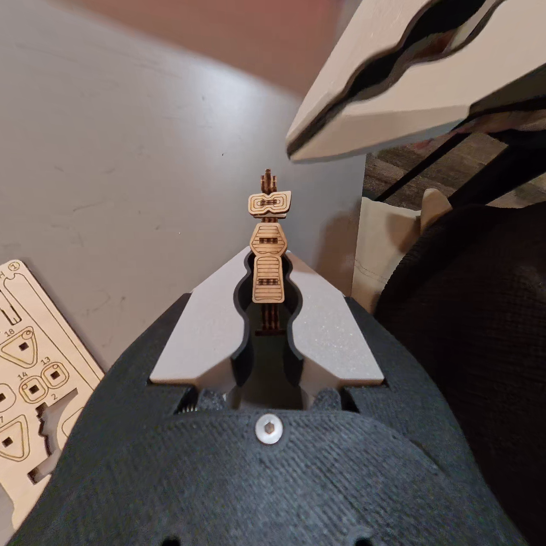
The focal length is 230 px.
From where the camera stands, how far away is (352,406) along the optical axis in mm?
61

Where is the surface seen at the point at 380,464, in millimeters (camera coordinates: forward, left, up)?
(45, -21, -38)

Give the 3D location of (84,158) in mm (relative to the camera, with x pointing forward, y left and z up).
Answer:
(142, 117, 71)

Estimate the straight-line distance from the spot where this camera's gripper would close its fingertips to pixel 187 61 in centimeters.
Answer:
16.3

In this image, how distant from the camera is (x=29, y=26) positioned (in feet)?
0.500

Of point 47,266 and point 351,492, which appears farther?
point 47,266

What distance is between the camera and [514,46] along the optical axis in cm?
7.6

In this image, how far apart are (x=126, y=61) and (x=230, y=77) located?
73mm

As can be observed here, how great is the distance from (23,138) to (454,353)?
1.017 ft

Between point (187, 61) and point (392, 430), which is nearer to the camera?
point (392, 430)

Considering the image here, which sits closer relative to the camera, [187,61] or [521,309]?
[521,309]

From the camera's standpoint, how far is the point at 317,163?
0.182m

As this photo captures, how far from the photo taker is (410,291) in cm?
20.4

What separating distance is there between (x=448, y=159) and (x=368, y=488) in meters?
1.668

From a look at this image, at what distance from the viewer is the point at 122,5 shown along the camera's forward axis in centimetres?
17.3

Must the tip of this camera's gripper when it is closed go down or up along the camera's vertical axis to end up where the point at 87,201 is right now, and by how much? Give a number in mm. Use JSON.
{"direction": "up", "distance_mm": 29}

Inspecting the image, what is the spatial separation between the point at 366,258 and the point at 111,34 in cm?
28.9

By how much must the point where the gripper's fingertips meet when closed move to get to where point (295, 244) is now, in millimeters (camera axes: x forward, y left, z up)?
(10, -16, 5)

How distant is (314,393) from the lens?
0.074 meters

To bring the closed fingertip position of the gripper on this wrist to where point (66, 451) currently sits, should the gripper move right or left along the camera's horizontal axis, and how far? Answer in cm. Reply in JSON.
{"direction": "left", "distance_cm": 4.5}

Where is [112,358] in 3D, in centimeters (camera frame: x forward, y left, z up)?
(12.3, 8.6, -4.6)

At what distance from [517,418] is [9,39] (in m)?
0.388

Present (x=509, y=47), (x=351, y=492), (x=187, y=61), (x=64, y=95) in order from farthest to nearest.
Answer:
(x=187, y=61) > (x=64, y=95) > (x=509, y=47) > (x=351, y=492)

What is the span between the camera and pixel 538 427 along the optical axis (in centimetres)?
12.3

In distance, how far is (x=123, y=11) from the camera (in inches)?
6.76

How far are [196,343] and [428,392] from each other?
0.224ft

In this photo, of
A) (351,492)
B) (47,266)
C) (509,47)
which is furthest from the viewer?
(47,266)
